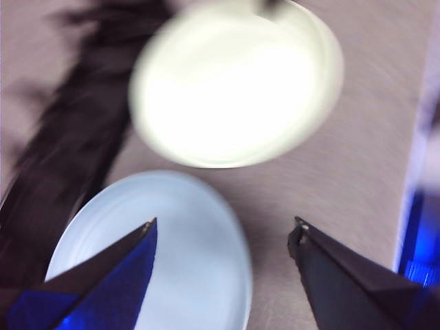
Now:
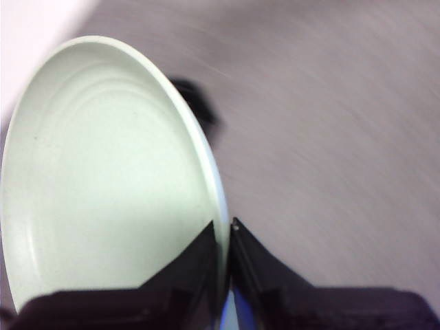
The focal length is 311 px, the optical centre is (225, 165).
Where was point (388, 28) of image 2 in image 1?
out of view
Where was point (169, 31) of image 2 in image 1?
out of view
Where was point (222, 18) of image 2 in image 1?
out of view
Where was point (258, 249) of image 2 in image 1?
on the gripper
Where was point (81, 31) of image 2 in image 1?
out of view
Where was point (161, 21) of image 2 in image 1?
out of view
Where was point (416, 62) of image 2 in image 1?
out of view
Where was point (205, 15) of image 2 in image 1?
out of view
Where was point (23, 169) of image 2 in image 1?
out of view
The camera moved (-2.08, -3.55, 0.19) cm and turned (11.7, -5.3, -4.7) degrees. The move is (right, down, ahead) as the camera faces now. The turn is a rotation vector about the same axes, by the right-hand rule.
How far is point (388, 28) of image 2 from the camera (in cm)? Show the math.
Same point in image 1: out of view, so can't triangulate
Estimated depth ≈ 39.1 cm
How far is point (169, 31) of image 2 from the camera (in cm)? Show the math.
Same point in image 1: out of view, so can't triangulate
Estimated depth ≈ 57.1 cm
